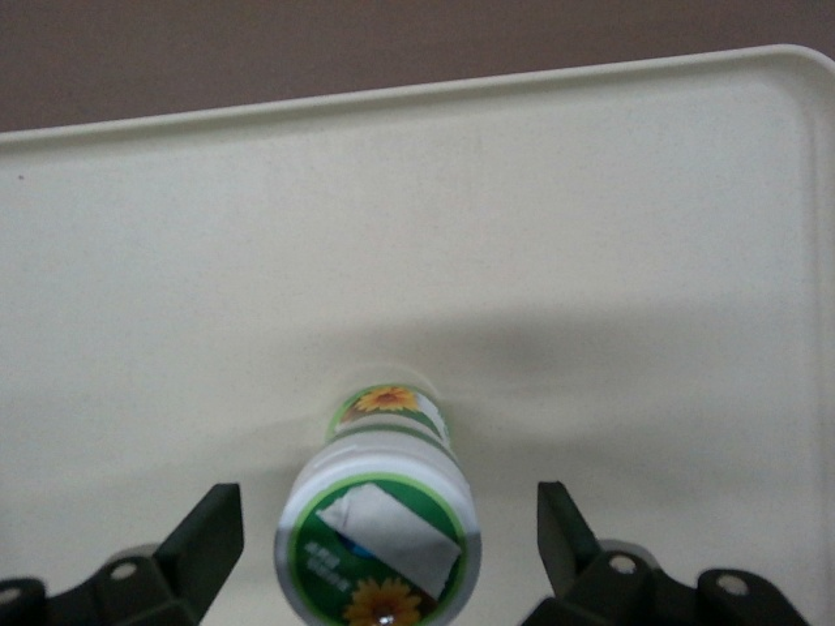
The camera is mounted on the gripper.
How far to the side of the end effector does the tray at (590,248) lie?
78 millimeters to the right
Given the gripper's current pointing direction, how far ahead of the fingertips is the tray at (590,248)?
62 millimeters
